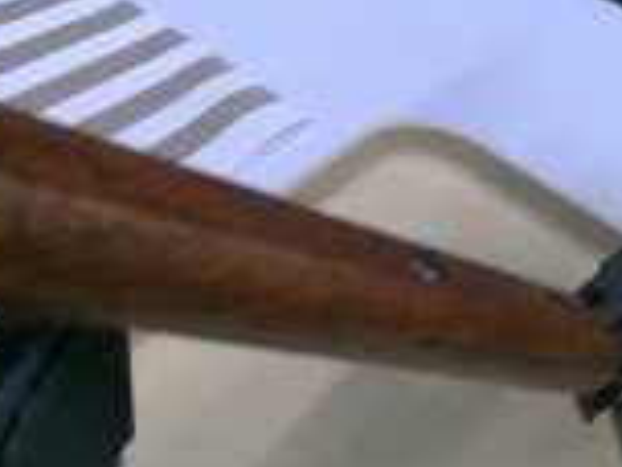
For point (296, 383) versus point (67, 452), closer to the camera is point (67, 452).
Relative to the camera, point (190, 284) sits at a depth of 68 millimeters.
From the lens, point (517, 358) is about 104 millimeters away.
Relative to the camera, point (370, 391) sits at a depth of 240 millimeters.
The z-distance from the camera to point (47, 423) is 75 millimeters.
